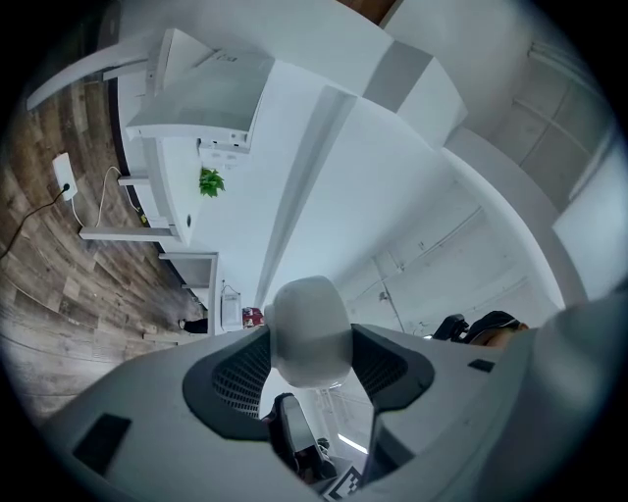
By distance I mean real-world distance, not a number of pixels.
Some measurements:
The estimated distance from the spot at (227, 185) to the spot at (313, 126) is 0.7 m.
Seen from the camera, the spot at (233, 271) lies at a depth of 2.0 m.
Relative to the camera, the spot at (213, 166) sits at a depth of 0.7 m.
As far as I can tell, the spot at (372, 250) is 2.2 m from the camera.
